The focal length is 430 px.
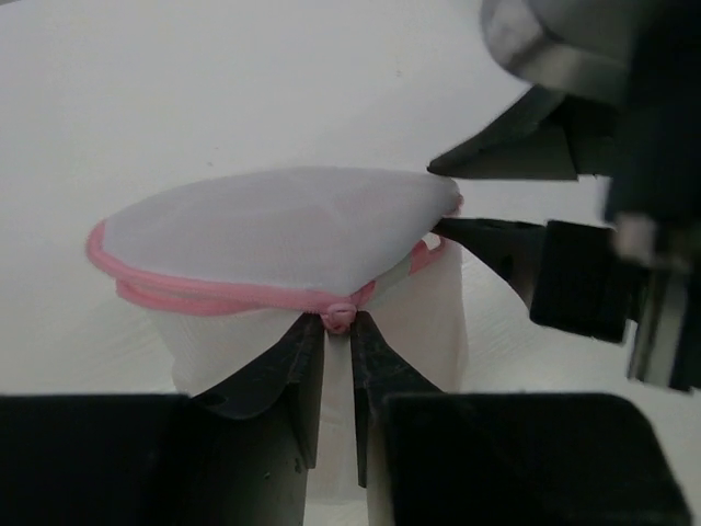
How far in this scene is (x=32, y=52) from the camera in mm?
339

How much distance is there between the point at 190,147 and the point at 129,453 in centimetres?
34.1

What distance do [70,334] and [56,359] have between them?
0.059ft

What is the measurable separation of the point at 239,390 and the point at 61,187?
1.043ft

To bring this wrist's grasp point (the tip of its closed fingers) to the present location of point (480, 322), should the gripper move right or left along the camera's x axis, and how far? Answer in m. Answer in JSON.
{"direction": "right", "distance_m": 0.102}

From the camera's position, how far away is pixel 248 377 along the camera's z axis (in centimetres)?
8.5

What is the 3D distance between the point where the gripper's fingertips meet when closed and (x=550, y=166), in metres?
0.096

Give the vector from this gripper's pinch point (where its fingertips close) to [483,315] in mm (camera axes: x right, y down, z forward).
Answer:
(105, 19, 177)

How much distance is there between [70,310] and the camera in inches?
11.56

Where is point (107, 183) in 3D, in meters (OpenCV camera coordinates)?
(-0.185, -0.064, 0.319)

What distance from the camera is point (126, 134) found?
1.084 ft

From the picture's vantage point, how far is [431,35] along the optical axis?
1.273 ft

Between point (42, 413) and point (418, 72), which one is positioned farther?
point (418, 72)

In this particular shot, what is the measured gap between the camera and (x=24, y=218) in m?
0.306

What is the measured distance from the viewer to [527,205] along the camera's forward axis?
0.354 meters

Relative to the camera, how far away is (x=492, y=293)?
1.091ft

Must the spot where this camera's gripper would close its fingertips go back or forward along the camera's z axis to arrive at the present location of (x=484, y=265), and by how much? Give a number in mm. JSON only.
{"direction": "forward", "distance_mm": 189}

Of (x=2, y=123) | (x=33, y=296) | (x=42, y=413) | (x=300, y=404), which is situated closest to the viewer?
(x=42, y=413)

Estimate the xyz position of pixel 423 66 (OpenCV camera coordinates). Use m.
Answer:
(0.062, -0.180, 0.378)

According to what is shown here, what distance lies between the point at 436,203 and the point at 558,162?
5.6 cm

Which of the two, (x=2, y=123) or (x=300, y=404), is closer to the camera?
(x=300, y=404)

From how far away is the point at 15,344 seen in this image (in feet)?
0.933

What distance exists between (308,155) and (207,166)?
7.9 cm

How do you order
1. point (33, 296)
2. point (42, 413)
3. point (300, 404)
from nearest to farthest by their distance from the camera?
point (42, 413), point (300, 404), point (33, 296)

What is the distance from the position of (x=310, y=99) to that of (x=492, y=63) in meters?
0.172

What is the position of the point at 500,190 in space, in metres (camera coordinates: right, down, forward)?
(0.122, -0.066, 0.355)

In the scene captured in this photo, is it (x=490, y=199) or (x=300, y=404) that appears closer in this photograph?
(x=300, y=404)
